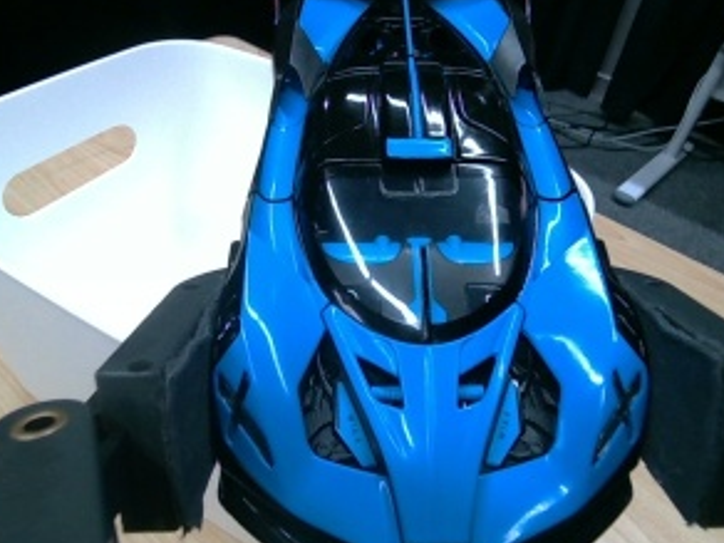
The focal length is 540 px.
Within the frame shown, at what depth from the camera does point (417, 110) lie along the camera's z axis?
0.083m

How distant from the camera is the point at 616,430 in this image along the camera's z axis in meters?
0.068

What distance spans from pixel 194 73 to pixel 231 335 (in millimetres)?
287

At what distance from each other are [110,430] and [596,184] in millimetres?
1871

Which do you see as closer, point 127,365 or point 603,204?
point 127,365

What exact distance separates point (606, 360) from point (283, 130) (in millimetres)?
58

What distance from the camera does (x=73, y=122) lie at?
279 mm

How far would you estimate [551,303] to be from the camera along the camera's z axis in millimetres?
73

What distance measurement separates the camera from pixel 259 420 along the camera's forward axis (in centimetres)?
6.8

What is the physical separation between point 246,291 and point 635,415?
5.5 cm

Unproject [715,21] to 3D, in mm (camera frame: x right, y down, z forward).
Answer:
(1151, -816, 1713)

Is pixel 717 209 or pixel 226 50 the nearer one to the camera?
pixel 226 50

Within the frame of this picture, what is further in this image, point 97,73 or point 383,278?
point 97,73

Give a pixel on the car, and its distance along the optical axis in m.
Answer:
(420, 288), 0.073 m

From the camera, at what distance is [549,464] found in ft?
0.211

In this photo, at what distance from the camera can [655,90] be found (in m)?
1.954

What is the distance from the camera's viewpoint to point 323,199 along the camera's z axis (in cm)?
7.9

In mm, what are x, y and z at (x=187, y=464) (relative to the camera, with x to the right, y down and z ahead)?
(-21, 23, 65)
